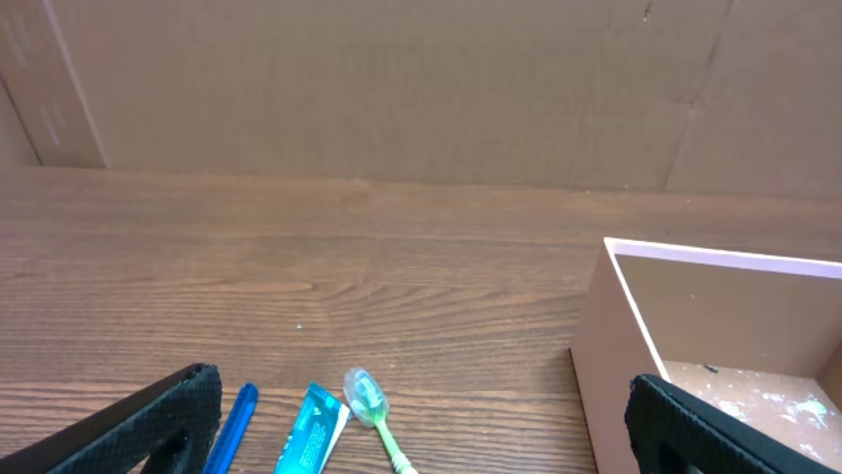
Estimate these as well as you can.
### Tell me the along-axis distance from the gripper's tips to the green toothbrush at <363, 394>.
12.7 cm

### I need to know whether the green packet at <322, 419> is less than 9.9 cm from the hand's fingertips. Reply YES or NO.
NO

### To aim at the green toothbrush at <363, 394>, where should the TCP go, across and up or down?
left 3.6 cm, down 13.3 cm

